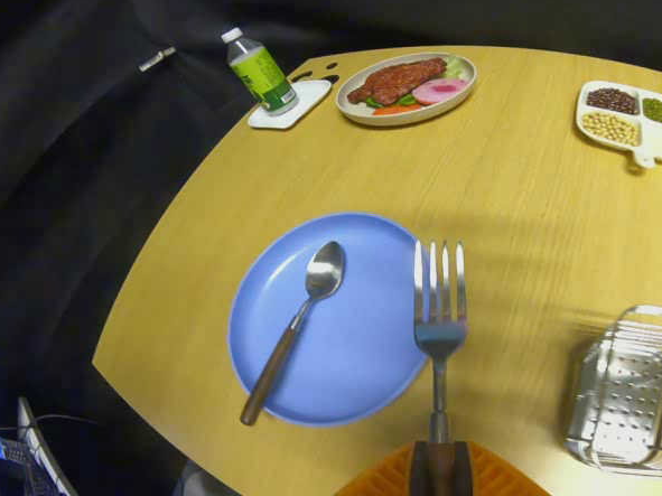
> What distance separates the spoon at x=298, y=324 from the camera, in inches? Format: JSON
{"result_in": 13}
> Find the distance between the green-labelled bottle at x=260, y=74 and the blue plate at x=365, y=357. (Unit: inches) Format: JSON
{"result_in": 21}
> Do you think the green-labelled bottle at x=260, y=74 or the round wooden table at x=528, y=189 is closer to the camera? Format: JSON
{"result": "round wooden table"}
